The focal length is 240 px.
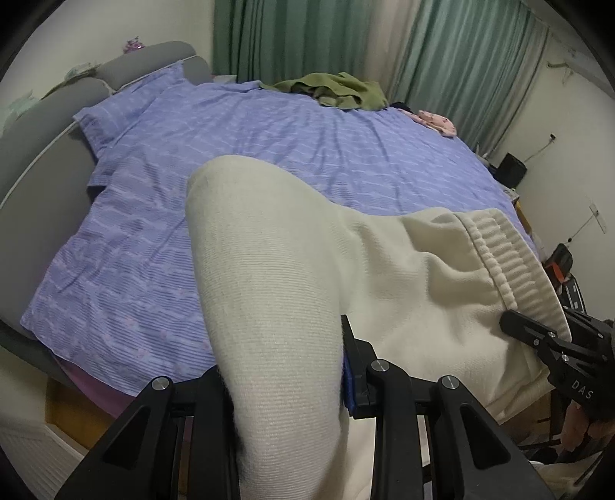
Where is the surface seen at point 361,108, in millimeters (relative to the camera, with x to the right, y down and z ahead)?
(319, -860, 1106)

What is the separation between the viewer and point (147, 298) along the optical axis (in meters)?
0.400

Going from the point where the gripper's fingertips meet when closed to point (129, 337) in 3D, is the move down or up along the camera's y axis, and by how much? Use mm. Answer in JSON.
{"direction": "down", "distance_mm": 109}

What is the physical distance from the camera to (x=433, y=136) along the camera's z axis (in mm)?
1144

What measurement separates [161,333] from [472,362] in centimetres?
45.9

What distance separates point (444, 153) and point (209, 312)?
1361mm

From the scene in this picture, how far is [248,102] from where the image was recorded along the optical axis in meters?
0.929

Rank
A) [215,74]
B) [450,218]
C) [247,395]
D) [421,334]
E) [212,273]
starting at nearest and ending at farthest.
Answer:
[247,395], [212,273], [421,334], [450,218], [215,74]

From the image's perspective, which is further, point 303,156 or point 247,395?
point 303,156

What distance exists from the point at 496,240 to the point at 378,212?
1.581 feet

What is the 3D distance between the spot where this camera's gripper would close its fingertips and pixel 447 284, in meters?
0.116

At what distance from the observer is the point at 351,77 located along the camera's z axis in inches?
43.80

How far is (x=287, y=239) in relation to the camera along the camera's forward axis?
0.306 feet

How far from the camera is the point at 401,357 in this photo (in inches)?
5.31

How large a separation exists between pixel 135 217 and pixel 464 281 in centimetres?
64.8

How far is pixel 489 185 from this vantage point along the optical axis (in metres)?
0.950

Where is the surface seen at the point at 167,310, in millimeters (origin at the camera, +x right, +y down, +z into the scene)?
(-266, 95, 397)

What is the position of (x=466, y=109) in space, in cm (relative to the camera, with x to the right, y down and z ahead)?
(173.6, -162.9, 169.9)

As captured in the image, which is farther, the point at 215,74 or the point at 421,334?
the point at 215,74

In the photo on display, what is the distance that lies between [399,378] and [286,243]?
0.065m

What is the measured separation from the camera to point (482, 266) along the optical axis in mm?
155

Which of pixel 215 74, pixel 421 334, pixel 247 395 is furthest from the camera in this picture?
pixel 215 74

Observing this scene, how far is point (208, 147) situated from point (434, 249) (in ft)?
2.230

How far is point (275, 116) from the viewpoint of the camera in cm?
89.4

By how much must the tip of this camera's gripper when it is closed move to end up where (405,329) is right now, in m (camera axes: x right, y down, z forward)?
(0.069, 0.011, 0.015)

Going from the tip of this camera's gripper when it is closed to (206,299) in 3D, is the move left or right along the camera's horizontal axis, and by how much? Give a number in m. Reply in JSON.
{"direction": "left", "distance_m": 0.034}

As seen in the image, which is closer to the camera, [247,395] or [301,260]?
[247,395]
